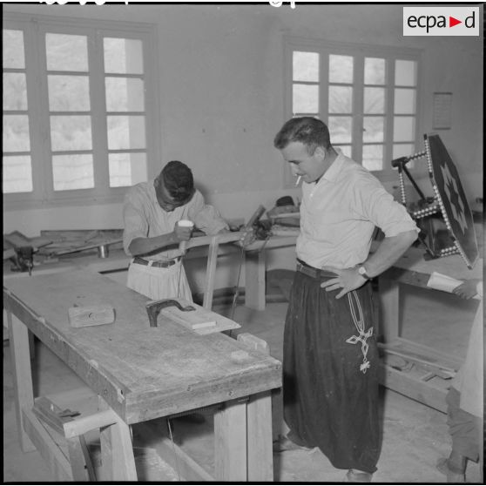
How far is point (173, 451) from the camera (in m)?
2.728
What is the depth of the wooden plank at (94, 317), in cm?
243.6
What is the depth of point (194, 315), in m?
2.418
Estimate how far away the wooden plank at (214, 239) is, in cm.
307.8
